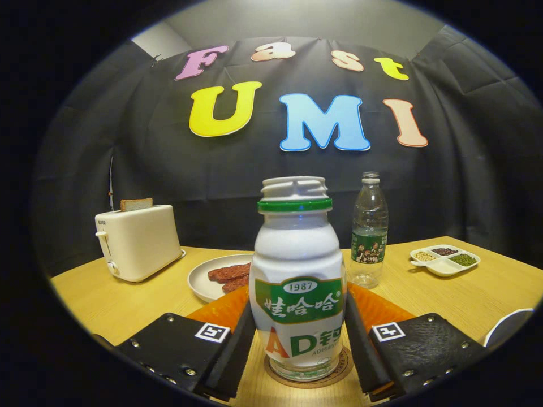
point x=454, y=208 range from camera = 52.8 cm
closest to lens, point x=397, y=282 or the white bottle near x=297, y=271 = the white bottle near x=297, y=271
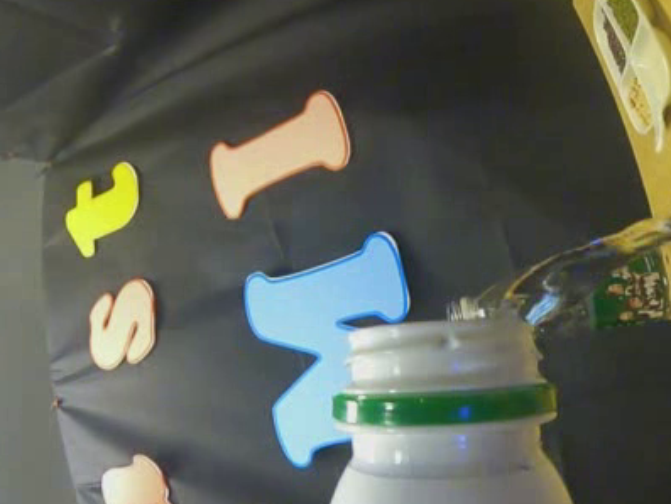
point x=403, y=374 range from camera = 9.1 cm
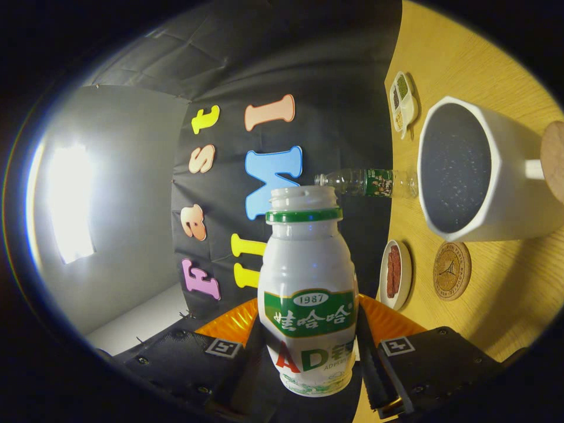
point x=373, y=147 range from camera = 66.9 cm
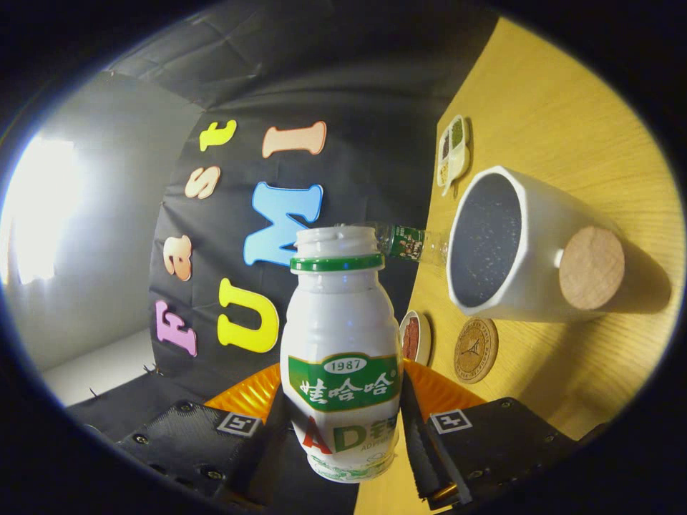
the coaster near x=476, y=350 range from camera = 18.7 cm
